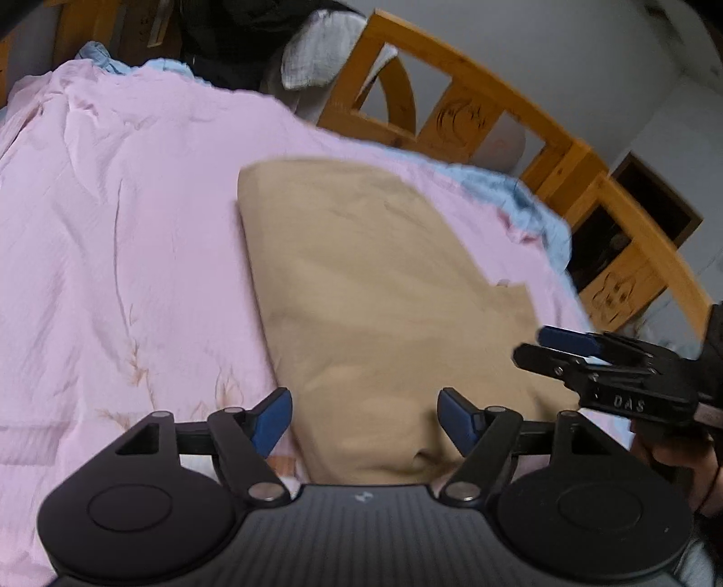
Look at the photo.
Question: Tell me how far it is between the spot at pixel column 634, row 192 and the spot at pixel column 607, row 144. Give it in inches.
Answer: 19.7

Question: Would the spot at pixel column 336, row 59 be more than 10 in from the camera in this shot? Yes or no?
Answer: Yes.

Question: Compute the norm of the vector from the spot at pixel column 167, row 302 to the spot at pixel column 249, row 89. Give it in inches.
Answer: 30.9

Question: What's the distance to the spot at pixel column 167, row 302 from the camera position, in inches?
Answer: 7.9

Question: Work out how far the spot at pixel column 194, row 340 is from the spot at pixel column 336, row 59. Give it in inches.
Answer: 36.6

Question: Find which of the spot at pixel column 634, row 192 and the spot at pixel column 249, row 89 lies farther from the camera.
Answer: spot at pixel column 634, row 192

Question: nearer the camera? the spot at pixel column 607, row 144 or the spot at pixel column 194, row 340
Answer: spot at pixel column 194, row 340

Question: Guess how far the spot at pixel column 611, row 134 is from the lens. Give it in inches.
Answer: 78.2

